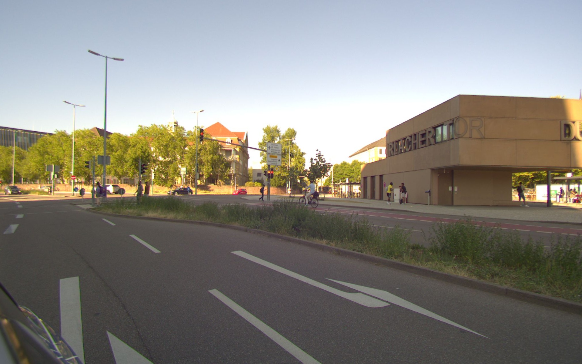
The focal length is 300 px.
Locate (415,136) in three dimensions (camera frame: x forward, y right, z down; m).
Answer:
(26.84, 11.48, -3.82)

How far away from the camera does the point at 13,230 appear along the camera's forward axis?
11.0m

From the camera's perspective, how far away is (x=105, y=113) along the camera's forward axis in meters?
25.6

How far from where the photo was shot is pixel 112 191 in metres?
49.6

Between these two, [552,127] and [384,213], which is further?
[552,127]

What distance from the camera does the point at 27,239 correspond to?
8954mm

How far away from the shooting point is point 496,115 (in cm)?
2053

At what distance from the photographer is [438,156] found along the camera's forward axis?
22.9 meters

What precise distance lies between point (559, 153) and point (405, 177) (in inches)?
426

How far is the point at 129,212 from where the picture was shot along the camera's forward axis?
599 inches

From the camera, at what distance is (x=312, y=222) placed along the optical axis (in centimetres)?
850

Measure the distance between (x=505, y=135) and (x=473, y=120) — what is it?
7.84 feet

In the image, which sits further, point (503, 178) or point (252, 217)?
point (503, 178)

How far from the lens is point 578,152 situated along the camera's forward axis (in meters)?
20.8

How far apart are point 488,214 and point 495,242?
48.2 feet

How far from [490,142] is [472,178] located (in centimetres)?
426

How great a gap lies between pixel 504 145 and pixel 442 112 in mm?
4572

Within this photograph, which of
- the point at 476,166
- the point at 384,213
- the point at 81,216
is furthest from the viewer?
the point at 476,166

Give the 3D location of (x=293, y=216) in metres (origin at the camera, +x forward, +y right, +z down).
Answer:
(9.60, 0.24, 1.08)

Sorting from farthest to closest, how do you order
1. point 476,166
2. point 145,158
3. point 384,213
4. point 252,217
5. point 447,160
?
1. point 145,158
2. point 447,160
3. point 476,166
4. point 384,213
5. point 252,217

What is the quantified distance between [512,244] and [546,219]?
13.9 metres

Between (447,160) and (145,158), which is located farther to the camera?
(145,158)

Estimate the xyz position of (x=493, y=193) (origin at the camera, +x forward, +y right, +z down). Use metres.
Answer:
(24.15, 16.57, 0.95)
